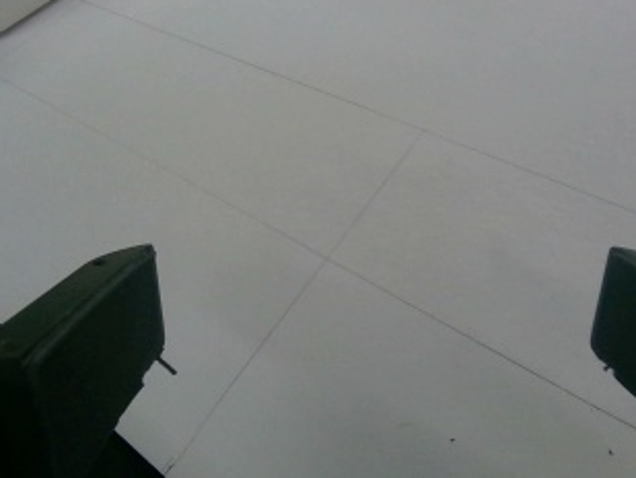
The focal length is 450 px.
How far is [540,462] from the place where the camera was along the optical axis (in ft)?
0.51

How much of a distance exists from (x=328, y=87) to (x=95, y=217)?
152 millimetres

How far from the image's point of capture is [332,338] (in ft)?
0.63

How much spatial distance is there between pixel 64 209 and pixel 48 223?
11 millimetres

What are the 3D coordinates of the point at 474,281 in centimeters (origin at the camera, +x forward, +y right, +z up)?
(19.4, 6.9, -1.9)

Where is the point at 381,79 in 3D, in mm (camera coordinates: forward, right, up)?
(268, 39, 96)

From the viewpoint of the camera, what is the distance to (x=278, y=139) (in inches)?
10.04

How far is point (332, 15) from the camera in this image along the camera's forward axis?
308 millimetres

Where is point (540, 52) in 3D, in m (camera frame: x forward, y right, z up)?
(0.262, 0.133, 0.112)

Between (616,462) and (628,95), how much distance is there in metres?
0.19

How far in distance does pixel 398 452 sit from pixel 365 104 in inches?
7.24

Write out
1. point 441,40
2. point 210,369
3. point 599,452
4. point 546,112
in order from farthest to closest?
1. point 441,40
2. point 546,112
3. point 210,369
4. point 599,452

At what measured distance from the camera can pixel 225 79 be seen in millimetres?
288

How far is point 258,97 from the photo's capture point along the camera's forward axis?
0.28 metres

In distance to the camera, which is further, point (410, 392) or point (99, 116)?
point (99, 116)

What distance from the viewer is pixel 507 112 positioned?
24.1 centimetres

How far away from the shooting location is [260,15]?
1.048 feet

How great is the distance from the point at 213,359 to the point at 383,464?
0.08 meters

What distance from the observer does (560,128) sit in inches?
9.07

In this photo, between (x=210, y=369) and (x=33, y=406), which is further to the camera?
(x=210, y=369)

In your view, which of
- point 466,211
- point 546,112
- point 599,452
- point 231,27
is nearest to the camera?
point 599,452

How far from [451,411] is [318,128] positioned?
16.2 centimetres

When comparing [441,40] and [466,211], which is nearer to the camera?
[466,211]
